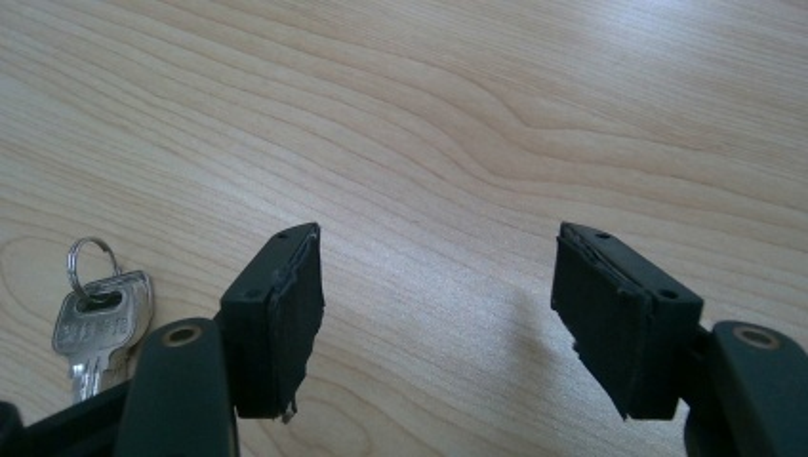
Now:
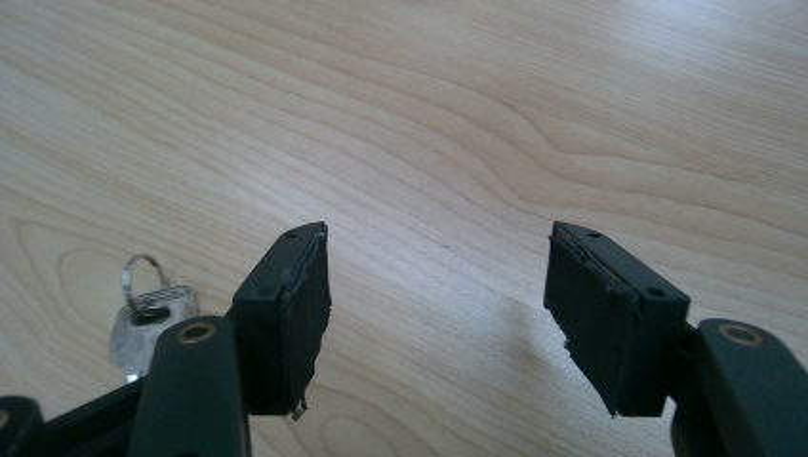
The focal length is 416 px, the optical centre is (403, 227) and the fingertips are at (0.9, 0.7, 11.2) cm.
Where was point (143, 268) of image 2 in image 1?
[92, 253]
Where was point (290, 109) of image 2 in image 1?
[253, 90]
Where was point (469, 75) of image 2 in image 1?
[437, 54]
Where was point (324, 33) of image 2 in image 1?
[288, 14]
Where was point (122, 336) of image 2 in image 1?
[67, 324]
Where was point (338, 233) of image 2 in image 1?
[305, 213]
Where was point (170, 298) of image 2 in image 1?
[123, 283]
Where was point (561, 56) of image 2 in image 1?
[527, 34]
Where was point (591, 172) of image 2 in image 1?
[560, 145]
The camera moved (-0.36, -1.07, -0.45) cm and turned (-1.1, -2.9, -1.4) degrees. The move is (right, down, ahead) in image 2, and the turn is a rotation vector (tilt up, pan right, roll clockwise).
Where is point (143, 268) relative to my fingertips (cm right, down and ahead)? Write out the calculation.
Same point in image 1: (92, 253)
Lens distortion: small
Without the rotation = (92, 253) rotated by (1.1, 2.9, 1.4) degrees = (123, 237)
Shift in y = 237 − 268 = -31 px
Pixels from centre = 237 − 227 = 10 px
Depth = (focal length × move down − pixels from centre × move ahead) ÷ shift = (416 × (-1.07) − 10 × (-0.45)) ÷ (-31) = (-445.12 − (-4.5)) ÷ (-31) = -440.62 ÷ (-31) = 14.2 cm
Right of the camera = (x − centre x) × depth ÷ focal length = (143 − 403) × 14.2 ÷ 416 = -8.9 cm
Down from the camera = (y − centre y) × depth ÷ focal length = (268 − 227) × 14.2 ÷ 416 = 1.4 cm
From the fingertips = (right, down, depth) − fingertips = (-8.9, 1.4, 14.2) − (0.9, 0.7, 11.2) = (-9.8, 0.7, 3.0) cm
Between the fingers? no
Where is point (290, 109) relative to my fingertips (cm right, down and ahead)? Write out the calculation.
Same point in image 1: (253, 90)
Lens distortion: small
Without the rotation = (253, 90) rotated by (1.1, 2.9, 1.4) degrees = (279, 80)
Shift in y = 80 − 109 = -29 px
Pixels from centre = 80 − 227 = -147 px
Depth = (focal length × move down − pixels from centre × move ahead) ÷ shift = (416 × (-1.07) − (-147) × (-0.45)) ÷ (-29) = (-445.12 − 66.15) ÷ (-29) = -511.27 ÷ (-29) = 17.6 cm
Right of the camera = (x − centre x) × depth ÷ focal length = (290 − 403) × 17.6 ÷ 416 = -4.8 cm
Down from the camera = (y − centre y) × depth ÷ focal length = (109 − 227) × 17.6 ÷ 416 = -5.0 cm
From the fingertips = (right, down, depth) − fingertips = (-4.8, -5.0, 17.6) − (0.9, 0.7, 11.2) = (-5.7, -5.7, 6.4) cm
Between the fingers? no
